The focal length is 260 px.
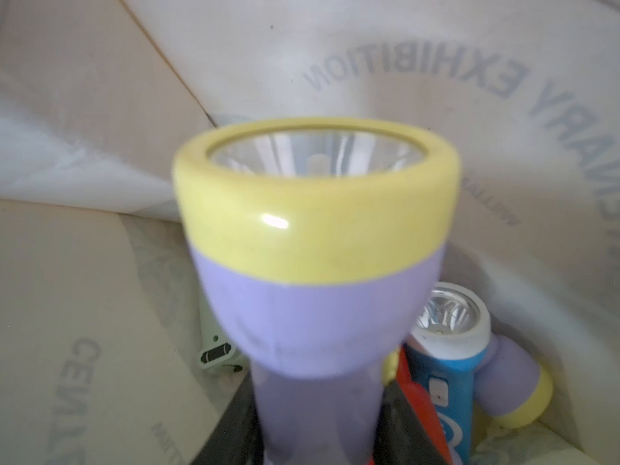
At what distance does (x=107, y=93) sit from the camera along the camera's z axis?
10.6 centimetres

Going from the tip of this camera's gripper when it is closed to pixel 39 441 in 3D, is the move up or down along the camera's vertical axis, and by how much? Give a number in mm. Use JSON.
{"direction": "down", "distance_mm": 18}

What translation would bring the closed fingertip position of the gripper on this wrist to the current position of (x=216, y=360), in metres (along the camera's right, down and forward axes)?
(-0.063, 0.026, 0.073)

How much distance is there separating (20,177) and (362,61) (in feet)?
0.468

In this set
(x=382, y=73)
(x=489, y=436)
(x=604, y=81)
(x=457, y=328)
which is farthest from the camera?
(x=489, y=436)

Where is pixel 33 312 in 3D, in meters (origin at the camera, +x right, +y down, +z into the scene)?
(-0.115, 0.031, 0.113)

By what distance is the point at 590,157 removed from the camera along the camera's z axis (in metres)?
0.084

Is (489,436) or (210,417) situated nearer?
(210,417)

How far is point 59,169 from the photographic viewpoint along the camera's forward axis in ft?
0.358

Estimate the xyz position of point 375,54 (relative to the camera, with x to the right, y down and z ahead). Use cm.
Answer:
(2.5, -6.3, 9.7)

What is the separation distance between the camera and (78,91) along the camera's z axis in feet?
0.311

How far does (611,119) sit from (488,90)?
0.035 meters

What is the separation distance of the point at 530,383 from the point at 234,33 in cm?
23.0

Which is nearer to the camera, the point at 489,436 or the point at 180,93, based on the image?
the point at 180,93

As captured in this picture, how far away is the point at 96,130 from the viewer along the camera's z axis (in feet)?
0.341

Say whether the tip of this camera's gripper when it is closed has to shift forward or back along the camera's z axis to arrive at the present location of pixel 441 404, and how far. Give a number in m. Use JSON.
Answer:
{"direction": "forward", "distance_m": 0.048}

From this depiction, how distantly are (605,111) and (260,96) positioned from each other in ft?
0.455

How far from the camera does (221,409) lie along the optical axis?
16.0cm

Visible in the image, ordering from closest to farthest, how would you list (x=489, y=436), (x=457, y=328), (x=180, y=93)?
(x=457, y=328)
(x=180, y=93)
(x=489, y=436)

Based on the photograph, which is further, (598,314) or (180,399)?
(180,399)

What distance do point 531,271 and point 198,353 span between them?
0.641ft

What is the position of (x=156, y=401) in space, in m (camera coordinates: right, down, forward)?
(-0.077, 0.079, 0.134)

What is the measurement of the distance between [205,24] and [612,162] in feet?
0.498

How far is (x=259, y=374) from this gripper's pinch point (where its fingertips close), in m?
0.048

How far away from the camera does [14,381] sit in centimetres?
9.8

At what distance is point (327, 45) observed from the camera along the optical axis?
0.324 ft

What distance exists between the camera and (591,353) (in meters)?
0.120
